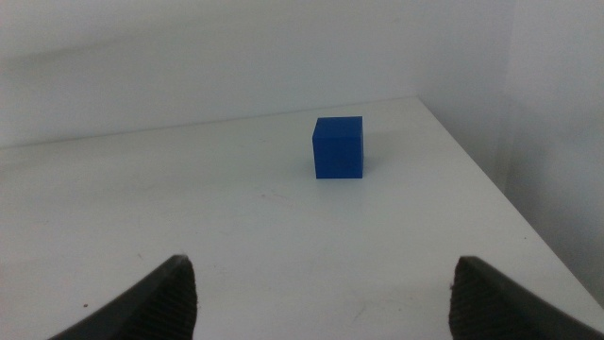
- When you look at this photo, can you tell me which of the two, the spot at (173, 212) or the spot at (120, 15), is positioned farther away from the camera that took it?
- The spot at (120, 15)
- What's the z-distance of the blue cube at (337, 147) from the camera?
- 43.1 cm
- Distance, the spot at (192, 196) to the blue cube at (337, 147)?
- 16.4 cm
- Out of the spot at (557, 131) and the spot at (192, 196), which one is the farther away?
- The spot at (557, 131)
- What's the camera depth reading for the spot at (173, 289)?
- 10.0 cm
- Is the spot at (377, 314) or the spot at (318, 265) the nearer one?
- The spot at (377, 314)
